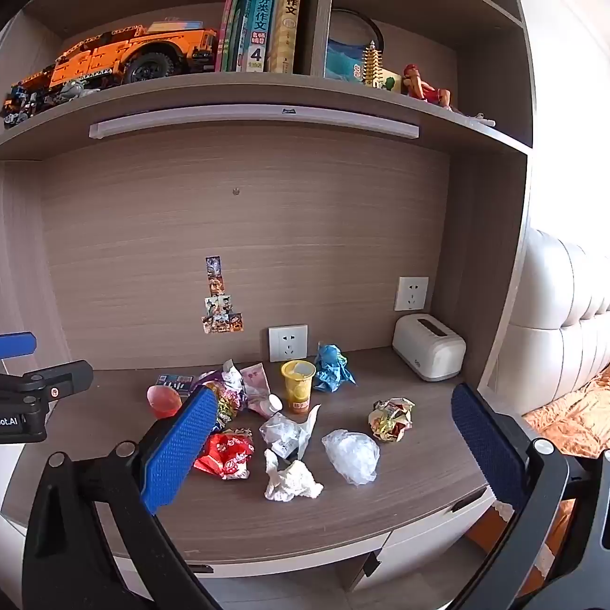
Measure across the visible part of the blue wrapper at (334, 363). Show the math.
True size ≈ 8.7 cm
Opposite edges: (333, 391), (336, 345)
Size in pixels = √((336 − 333)² + (391 − 345)²) = 46 px
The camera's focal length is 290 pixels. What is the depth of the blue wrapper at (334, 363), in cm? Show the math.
Distance from the camera = focal length × true size / size in pixels = 290 × 8.7 / 46 = 54.8 cm
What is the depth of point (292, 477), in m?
0.322
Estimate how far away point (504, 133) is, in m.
0.424
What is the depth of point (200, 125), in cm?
38.2
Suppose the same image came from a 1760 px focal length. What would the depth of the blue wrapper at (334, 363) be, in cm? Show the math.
Distance from the camera = focal length × true size / size in pixels = 1760 × 8.7 / 46 = 332.9 cm
